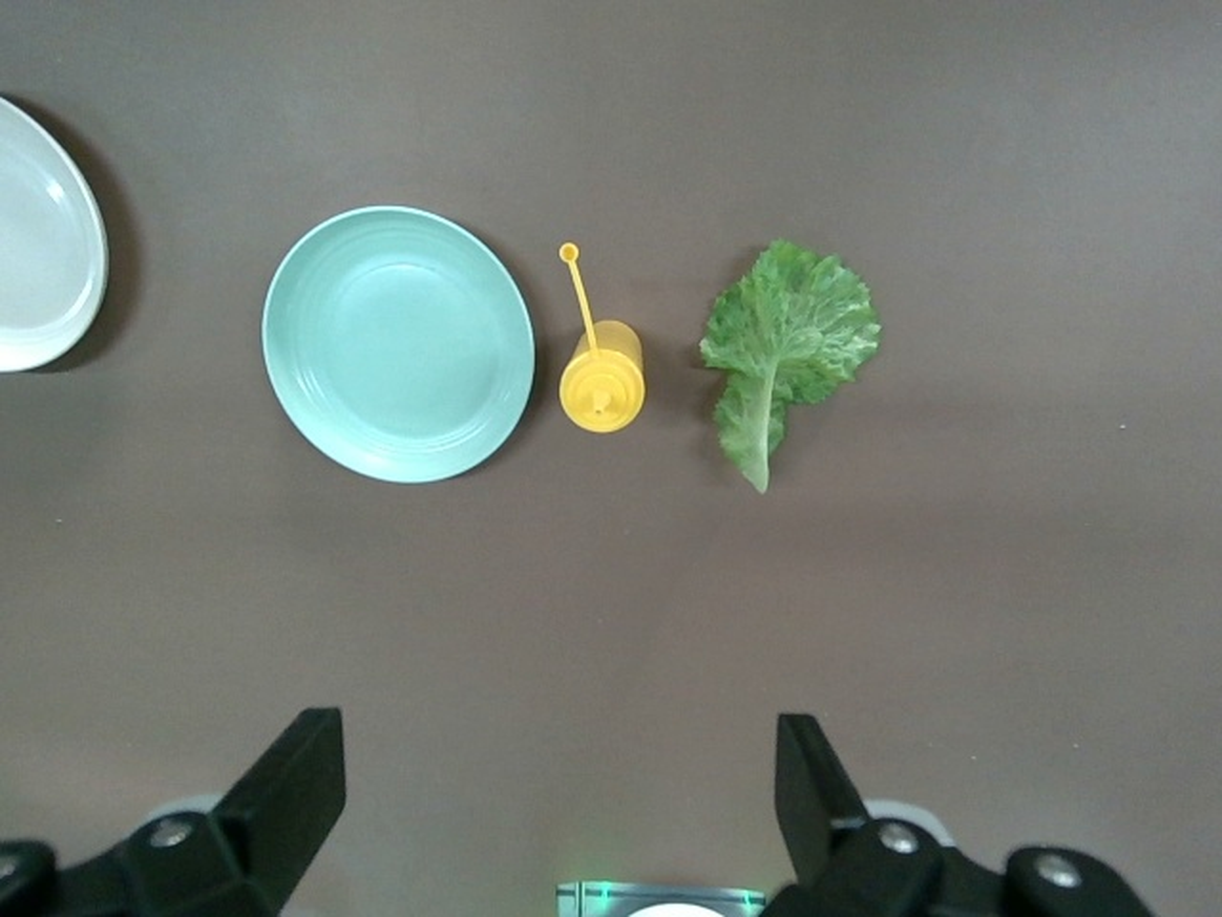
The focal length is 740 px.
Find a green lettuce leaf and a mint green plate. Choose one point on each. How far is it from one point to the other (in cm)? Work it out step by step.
Green lettuce leaf: pixel (791, 333), depth ≈ 52.0 cm
Mint green plate: pixel (396, 323), depth ≈ 54.6 cm
Gap across the image ≈ 28.6 cm
Depth gap = 54.6 − 52.0 = 2.6 cm
Straight-line distance = √(gap across the image² + depth gap²) = √(28.6² + 2.6²) = 28.7 cm
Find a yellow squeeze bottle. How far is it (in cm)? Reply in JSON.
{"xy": [604, 373], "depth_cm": 40.4}
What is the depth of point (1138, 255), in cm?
51.1
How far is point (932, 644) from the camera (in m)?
0.605
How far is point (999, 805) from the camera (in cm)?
64.6
